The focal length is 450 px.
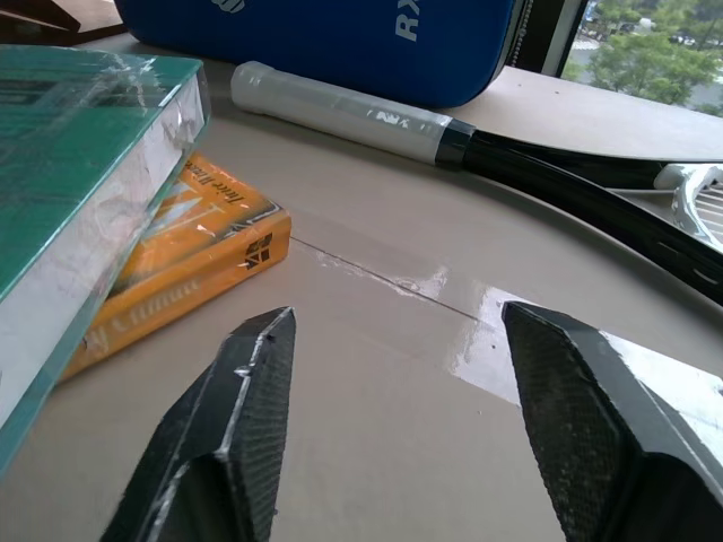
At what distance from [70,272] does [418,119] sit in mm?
214

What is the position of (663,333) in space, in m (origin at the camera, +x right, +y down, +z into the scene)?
(0.135, 0.028, 0.193)

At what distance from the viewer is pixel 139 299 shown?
149mm

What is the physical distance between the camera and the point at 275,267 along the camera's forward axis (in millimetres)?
202

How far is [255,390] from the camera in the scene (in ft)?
0.234

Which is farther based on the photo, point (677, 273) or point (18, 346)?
point (677, 273)

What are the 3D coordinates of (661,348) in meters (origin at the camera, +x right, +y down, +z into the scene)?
(0.129, 0.033, 0.186)

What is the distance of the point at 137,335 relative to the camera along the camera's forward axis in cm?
15.7

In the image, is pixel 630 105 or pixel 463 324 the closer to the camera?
pixel 463 324

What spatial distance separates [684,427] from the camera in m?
0.061

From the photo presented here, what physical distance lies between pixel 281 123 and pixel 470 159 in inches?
5.30

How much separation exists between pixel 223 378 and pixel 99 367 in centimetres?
10.8

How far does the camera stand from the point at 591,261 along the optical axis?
0.231 m

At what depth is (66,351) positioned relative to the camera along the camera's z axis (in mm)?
123

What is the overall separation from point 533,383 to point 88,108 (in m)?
0.199

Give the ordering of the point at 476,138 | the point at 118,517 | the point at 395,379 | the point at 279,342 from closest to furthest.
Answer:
the point at 118,517 < the point at 279,342 < the point at 395,379 < the point at 476,138

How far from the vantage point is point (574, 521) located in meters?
0.070

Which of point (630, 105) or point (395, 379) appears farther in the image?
point (630, 105)

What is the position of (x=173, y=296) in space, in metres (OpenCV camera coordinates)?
(-0.066, 0.009, 0.160)

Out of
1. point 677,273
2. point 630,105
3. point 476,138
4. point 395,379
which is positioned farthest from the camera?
point 630,105

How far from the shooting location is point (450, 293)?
0.657ft

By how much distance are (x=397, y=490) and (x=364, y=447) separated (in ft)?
0.053

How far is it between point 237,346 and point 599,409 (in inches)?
2.29
